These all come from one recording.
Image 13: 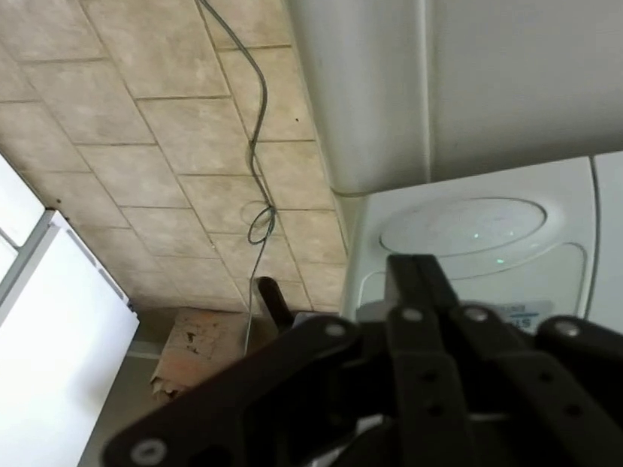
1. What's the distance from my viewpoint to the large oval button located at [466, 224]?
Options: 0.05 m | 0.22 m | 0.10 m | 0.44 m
0.22 m
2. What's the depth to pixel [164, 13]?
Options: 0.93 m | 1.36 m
1.36 m
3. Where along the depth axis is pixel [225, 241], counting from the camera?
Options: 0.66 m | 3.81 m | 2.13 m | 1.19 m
2.13 m
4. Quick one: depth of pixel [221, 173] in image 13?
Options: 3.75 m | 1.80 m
1.80 m
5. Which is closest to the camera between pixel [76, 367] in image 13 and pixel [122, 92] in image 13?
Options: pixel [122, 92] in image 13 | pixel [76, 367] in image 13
pixel [122, 92] in image 13
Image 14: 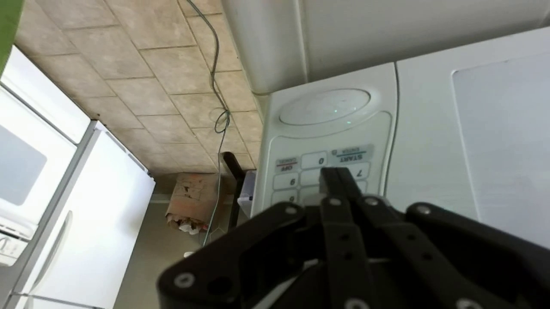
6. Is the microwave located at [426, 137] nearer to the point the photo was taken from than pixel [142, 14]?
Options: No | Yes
Yes
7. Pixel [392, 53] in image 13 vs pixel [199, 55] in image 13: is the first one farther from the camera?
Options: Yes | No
No
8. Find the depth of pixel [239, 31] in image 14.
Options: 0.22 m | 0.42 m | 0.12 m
0.22 m
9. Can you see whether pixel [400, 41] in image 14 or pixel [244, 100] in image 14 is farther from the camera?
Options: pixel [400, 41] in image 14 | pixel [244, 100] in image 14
pixel [244, 100] in image 14
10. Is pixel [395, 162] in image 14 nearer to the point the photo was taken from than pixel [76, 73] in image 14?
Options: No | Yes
Yes
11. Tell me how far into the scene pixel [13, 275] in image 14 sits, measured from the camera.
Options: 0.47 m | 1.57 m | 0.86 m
1.57 m
